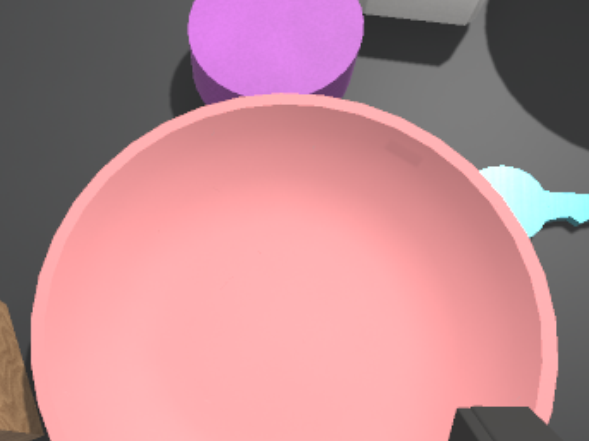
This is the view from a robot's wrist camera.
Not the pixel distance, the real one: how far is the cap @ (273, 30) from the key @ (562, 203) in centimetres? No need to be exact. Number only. 8
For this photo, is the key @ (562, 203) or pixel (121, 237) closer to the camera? pixel (121, 237)
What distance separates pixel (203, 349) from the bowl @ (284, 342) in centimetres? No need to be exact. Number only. 2
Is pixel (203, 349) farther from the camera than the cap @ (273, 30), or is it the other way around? cap @ (273, 30)
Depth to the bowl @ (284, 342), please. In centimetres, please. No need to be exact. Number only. 13
